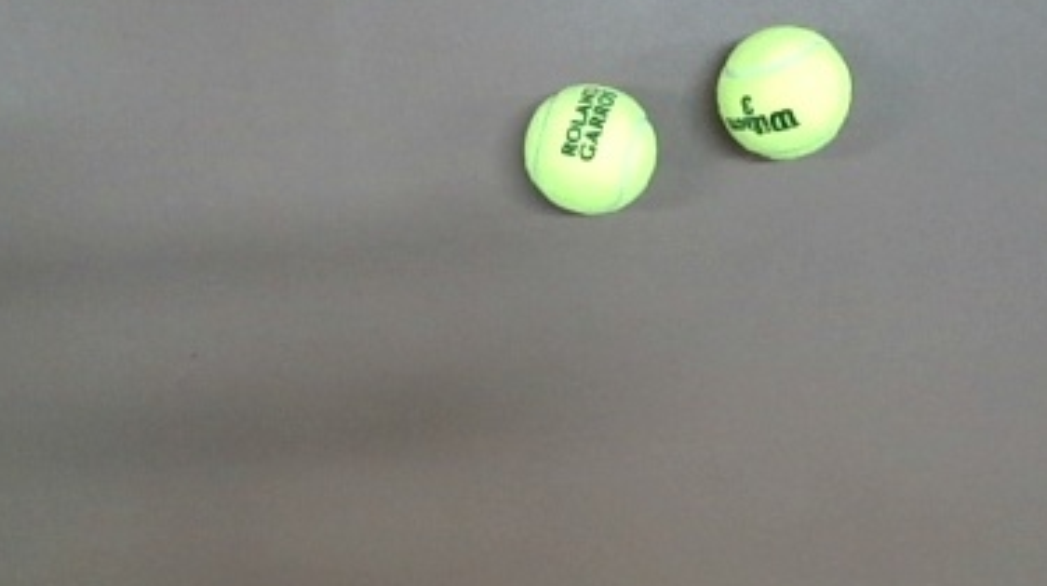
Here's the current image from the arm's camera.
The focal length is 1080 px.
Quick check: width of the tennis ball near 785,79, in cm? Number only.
6.5
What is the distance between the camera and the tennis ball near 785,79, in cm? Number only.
53.4
